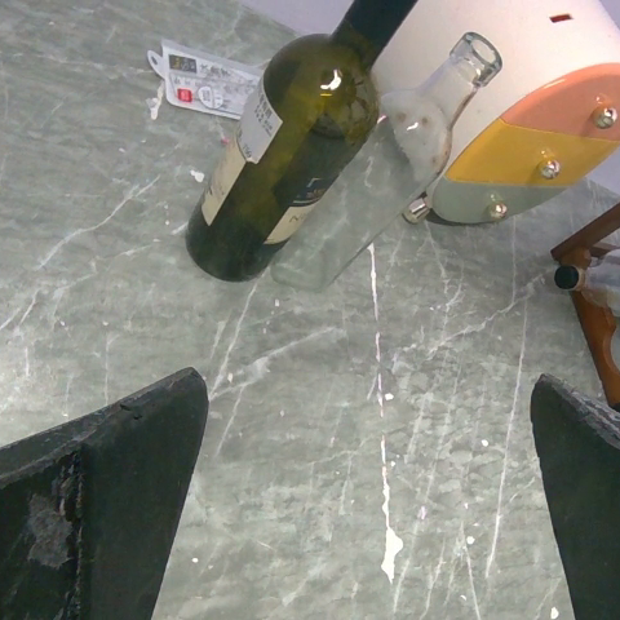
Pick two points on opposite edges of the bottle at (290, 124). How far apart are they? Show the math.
Physical size ≈ 7.0 cm
Edges: (248, 100), (349, 158)
Size in the image = √((349 − 248)² + (158 − 100)²) = 116 px
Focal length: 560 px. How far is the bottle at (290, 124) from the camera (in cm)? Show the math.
Depth = focal length × physical size ÷ size in the image = 560 × 7.0 ÷ 116 = 33.8 cm
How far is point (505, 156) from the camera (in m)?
0.528
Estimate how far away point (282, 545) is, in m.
0.394
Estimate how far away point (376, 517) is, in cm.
44.3
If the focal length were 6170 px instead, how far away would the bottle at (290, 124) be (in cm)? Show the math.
Depth = focal length × physical size ÷ size in the image = 6170 × 7.0 ÷ 116 = 372.3 cm
